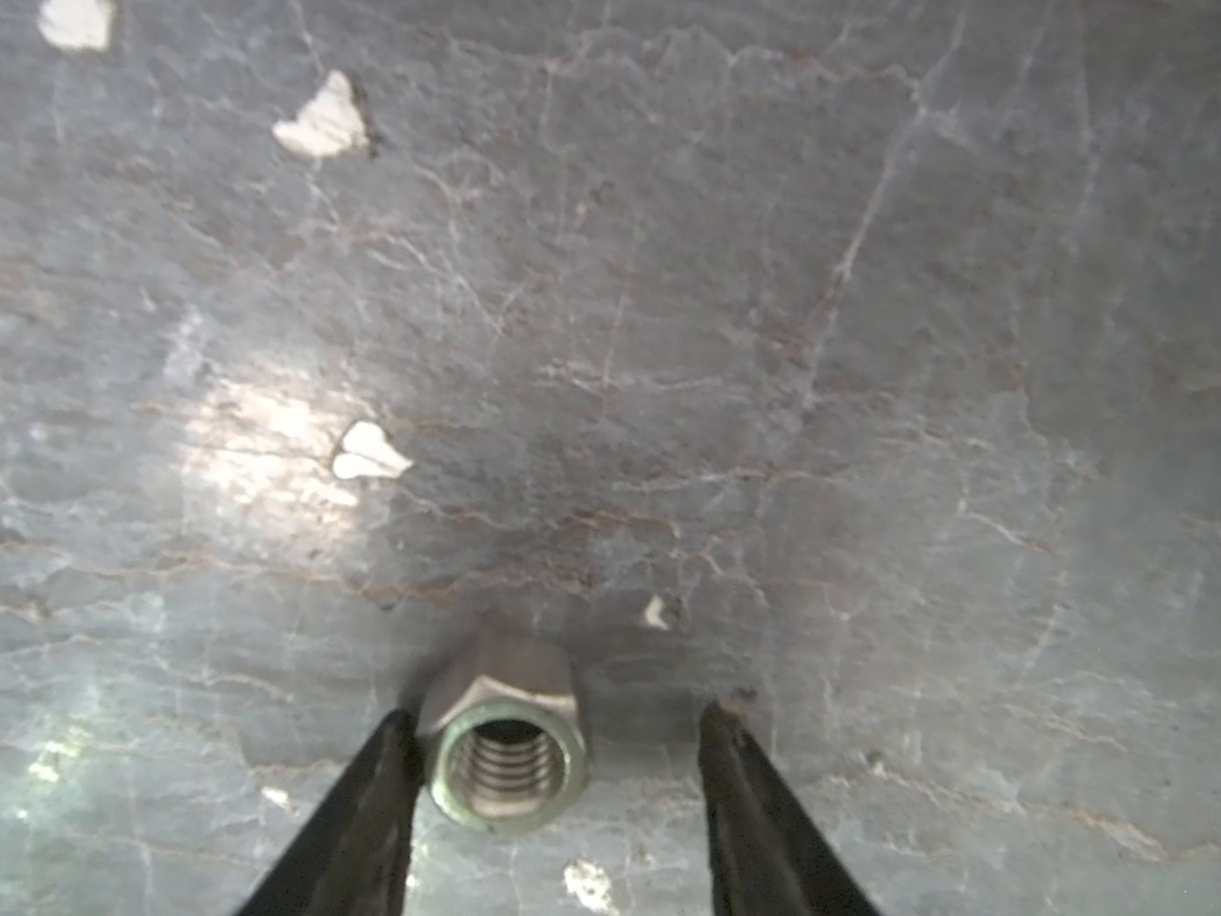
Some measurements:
Wider than 0.04 m? I mean the nut. Return JSON.
=> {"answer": false}
